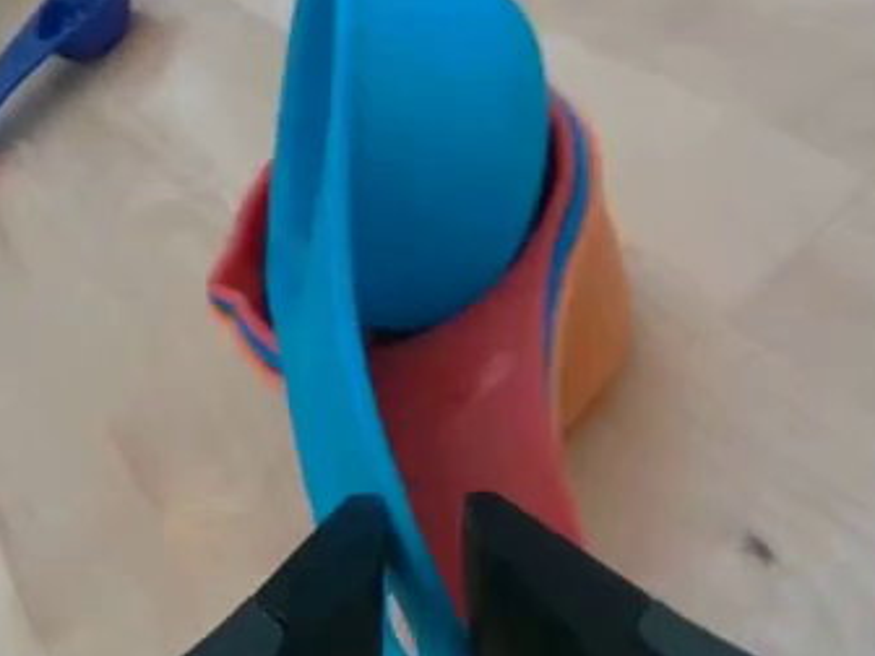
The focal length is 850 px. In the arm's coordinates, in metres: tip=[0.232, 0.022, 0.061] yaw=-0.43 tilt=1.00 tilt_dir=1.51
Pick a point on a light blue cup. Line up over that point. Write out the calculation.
Light blue cup: pixel (410, 157)
Going straight down, the gripper lands at: (580, 653)
Offset right in the picture: about 0.005 m, after correcting for the viewing angle (in raw pixels, the point is left of the landing spot)
Offset up in the picture: about 0.056 m
Picture right, in the arm's axes = (cos(yaw), sin(yaw)) = (cos(-0.43), sin(-0.43)) = (0.909, -0.417)
Picture up, in the arm's axes = (-sin(yaw), cos(yaw)) = (0.417, 0.909)
Move = offset right * picture right + offset up * picture up = 0.005 * (0.909, -0.417) + 0.056 * (0.417, 0.909) = (0.028, 0.049) m
Goal = tip + move = (0.232, 0.022) + (0.028, 0.049) = (0.260, 0.071) m
Length of the move = sqrt(0.028^2 + 0.049^2) = 0.056 m
Lined up already (within 0.02 m)? 0.056 >= 0.02, so no
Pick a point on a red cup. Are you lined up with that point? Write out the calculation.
Red cup: pixel (467, 433)
Going straight down, the gripper lands at: (580, 653)
Offset right in the picture: about 0.000 m
Offset up in the picture: about 0.024 m
Picture right, in the arm's axes = (cos(yaw), sin(yaw)) = (cos(-0.43), sin(-0.43)) = (0.909, -0.417)
Picture up, in the arm's axes = (-sin(yaw), cos(yaw)) = (0.417, 0.909)
Move = offset right * picture right + offset up * picture up = 0.000 * (0.909, -0.417) + 0.024 * (0.417, 0.909) = (0.010, 0.022) m
Goal = tip + move = (0.232, 0.022) + (0.010, 0.022) = (0.242, 0.044) m
Length of the move = sqrt(0.010^2 + 0.022^2) = 0.024 m
Lined up (within 0.02 m)? 0.024 >= 0.02, so no
